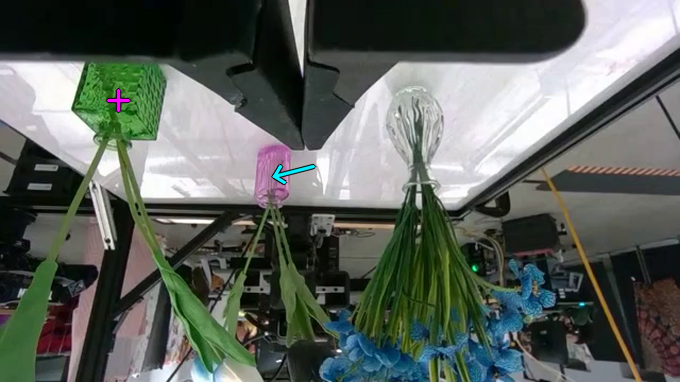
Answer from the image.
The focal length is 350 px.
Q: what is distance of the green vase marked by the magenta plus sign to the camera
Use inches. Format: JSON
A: {"result_in": 11.6}
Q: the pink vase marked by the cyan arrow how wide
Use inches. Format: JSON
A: {"result_in": 1.9}
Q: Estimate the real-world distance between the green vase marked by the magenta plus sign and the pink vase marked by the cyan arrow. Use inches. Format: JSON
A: {"result_in": 9.0}
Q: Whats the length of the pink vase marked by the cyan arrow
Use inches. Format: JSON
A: {"result_in": 3.4}
